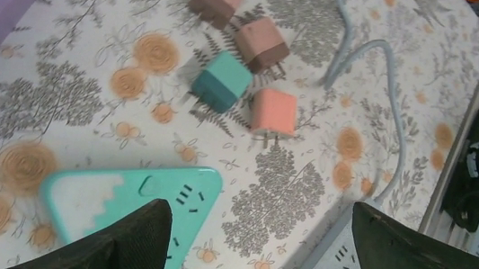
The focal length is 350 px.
- To drag the teal triangular socket away from the dark teal plug @ 222,82, should I pull it rightward in the picture?
= no
- To make the salmon plug @ 272,112 bump the teal triangular socket by a sideways shove, should the shove go leftward or rightward, as the camera sees it?
= leftward
